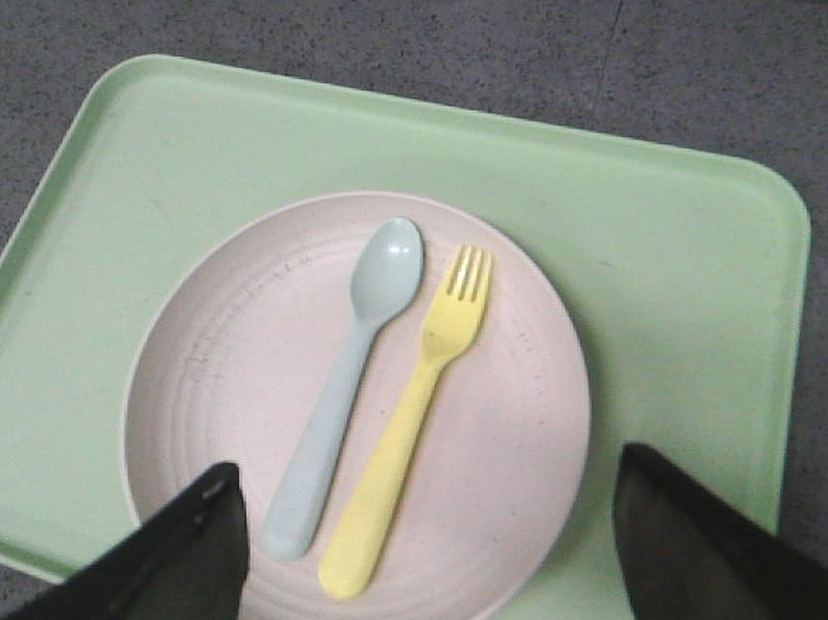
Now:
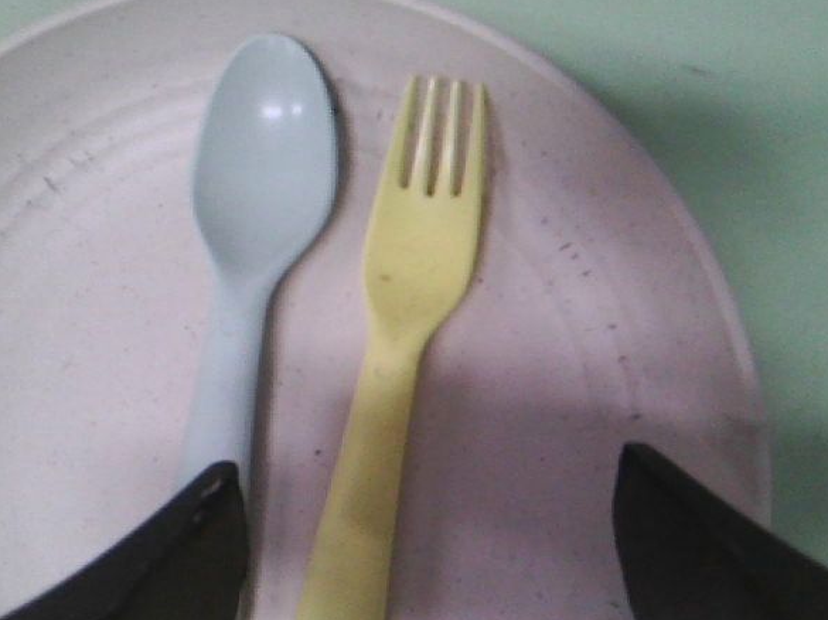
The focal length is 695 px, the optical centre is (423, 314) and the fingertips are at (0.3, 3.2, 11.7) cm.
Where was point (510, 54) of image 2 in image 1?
[504, 242]
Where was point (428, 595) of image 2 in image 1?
[422, 494]
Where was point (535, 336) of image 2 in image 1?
[500, 375]
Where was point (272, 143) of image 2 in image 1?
[391, 264]
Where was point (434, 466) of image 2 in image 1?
[437, 429]
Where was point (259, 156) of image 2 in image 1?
[384, 269]
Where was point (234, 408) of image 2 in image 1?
[348, 381]
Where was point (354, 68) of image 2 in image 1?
[436, 237]
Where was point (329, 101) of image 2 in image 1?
[421, 250]
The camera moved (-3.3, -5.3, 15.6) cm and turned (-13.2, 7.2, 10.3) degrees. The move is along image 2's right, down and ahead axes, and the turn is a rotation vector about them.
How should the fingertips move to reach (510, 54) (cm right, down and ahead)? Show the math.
Same point in image 1: (504, 242)
Lens distortion: small
With the camera's turn undone = (504, 242) rotated by (13.2, -7.2, -10.3) degrees = (389, 68)
Parallax in x = 389 - 510 = -121 px
Pixels from centre = 389 - 423 = -34 px
Depth = (focal length · move right - pixels from centre · move ahead) / parallax = (695 · (-3.3) - (-34) · 15.6) / (-121) = (-2293.5 - (-530.4)) / (-121) = -1763.1 / (-121) = 14.6 cm
Right of the camera = (x - centre x) · depth / focal length = (510 - 423) · 14.6 / 695 = 1.8 cm
Down from the camera = (y - centre y) · depth / focal length = (54 - 314) · 14.6 / 695 = -5.5 cm
Offset = (right, down, depth) - fingertips = (1.8, -5.5, 14.6) - (0.3, 3.2, 11.7) = (1.5, -8.7, 2.9) cm
If I closed now, would that point be between the fingertips? no
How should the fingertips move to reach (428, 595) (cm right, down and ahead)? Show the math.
Same point in image 1: (422, 494)
Lens distortion: small
With the camera's turn undone = (422, 494) rotated by (13.2, -7.2, -10.3) degrees = (353, 336)
Parallax in y = 336 - 595 = -259 px
Pixels from centre = 336 - 314 = 22 px
Depth = (focal length · move down - pixels from centre · move ahead) / parallax = (695 · (-5.3) - 22 · 15.6) / (-259) = (-3683.5 - 343.2) / (-259) = -4026.7 / (-259) = 15.5 cm
Right of the camera = (x - centre x) · depth / focal length = (428 - 423) · 15.5 / 695 = 0.1 cm
Down from the camera = (y - centre y) · depth / focal length = (595 - 314) · 15.5 / 695 = 6.3 cm
Offset = (right, down, depth) - fingertips = (0.1, 6.3, 15.5) - (0.3, 3.2, 11.7) = (-0.2, 3.1, 3.8) cm
If I closed now, would that point be between the fingertips? no
